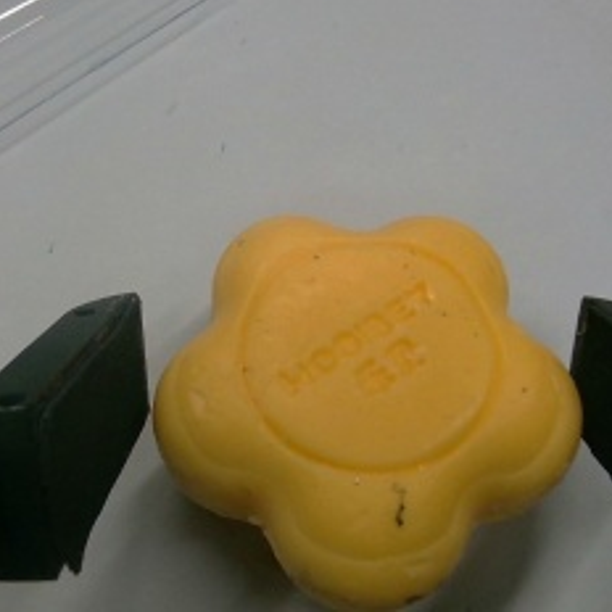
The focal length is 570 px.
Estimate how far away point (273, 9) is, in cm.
18.7
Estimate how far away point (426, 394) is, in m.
0.082
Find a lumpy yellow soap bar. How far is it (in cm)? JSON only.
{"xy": [367, 407], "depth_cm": 8.1}
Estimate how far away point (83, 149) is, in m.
0.155
